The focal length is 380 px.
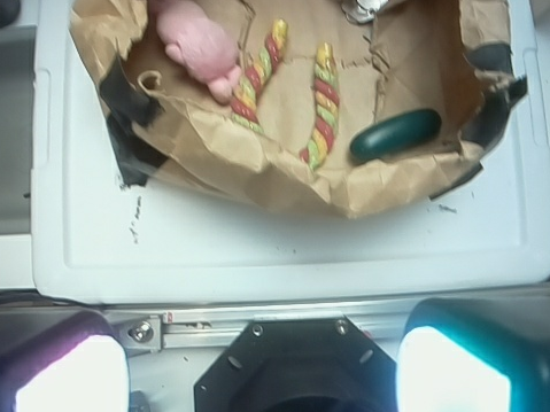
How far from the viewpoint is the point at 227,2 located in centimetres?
30.0

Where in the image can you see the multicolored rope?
(326,101)

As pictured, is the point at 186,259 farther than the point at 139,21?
Yes

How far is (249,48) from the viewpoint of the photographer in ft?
0.974

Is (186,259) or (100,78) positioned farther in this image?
(186,259)

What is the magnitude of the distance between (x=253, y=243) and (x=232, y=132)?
4.84 inches

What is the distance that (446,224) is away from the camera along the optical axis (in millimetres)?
297

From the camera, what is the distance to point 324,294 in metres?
0.289

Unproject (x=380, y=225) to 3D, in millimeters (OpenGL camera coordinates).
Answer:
(81, -15, -295)

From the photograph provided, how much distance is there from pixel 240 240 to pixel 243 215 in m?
0.020

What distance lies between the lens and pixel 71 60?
11.58 inches

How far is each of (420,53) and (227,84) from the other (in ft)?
0.504

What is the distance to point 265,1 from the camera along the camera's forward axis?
30.2cm

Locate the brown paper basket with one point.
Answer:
(279,179)

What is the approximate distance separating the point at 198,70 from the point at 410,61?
0.165 m

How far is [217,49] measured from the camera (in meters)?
0.264

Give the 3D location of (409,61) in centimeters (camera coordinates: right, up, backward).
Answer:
(10.6, 11.3, -29.8)

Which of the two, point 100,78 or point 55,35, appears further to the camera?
point 55,35

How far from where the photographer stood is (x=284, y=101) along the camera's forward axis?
296 mm
